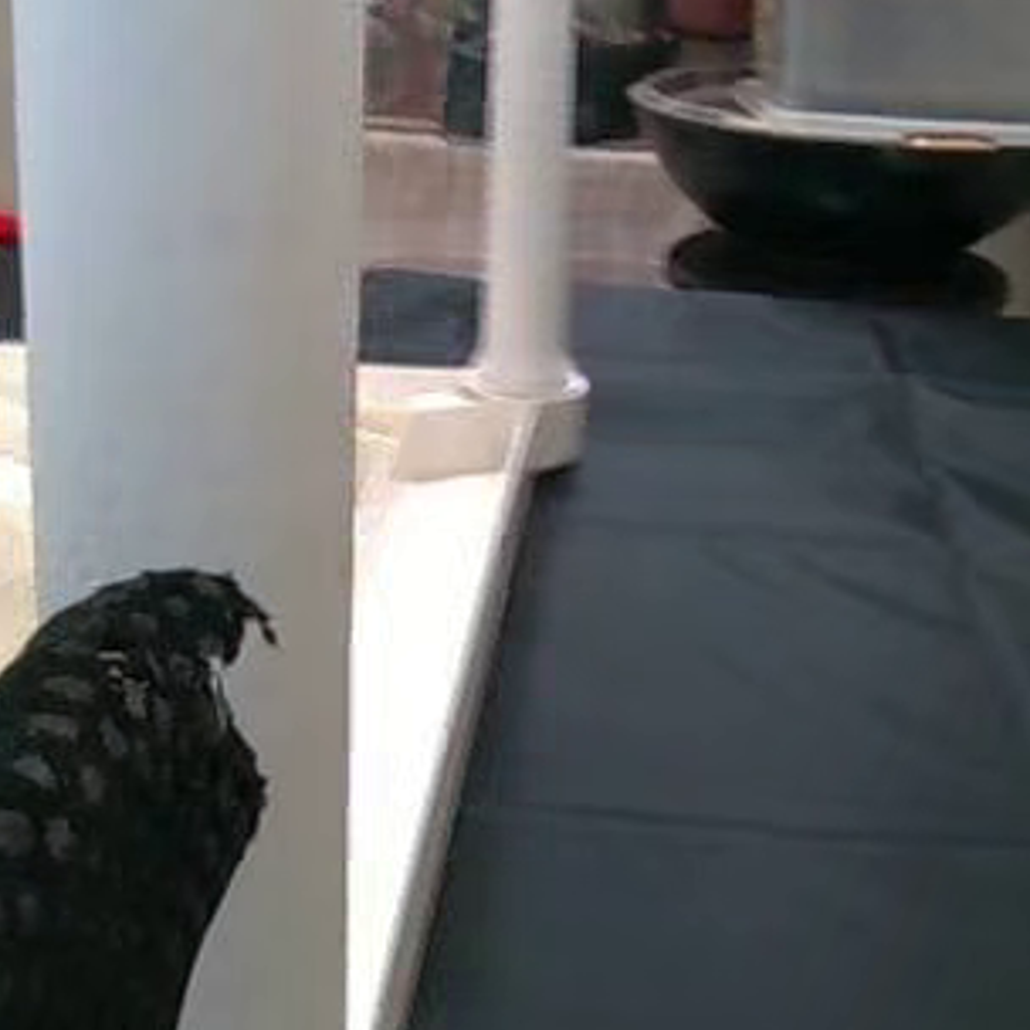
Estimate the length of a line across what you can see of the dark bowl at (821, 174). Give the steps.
Physical size ≈ 28.7 cm
Opposite edges: (649, 133), (1008, 220)
Size in the image = √((1008 − 649)² + (220 − 133)²) = 369 px
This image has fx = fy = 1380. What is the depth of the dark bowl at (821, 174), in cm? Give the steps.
Depth = focal length × physical size / size in the image = 1380 × 28.7 / 369 = 107.3 cm
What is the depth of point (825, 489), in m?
0.66
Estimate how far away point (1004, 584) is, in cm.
57.1
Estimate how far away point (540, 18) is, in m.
0.60
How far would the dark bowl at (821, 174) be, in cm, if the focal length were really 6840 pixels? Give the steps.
Depth = focal length × physical size / size in the image = 6840 × 28.7 / 369 = 532.0 cm
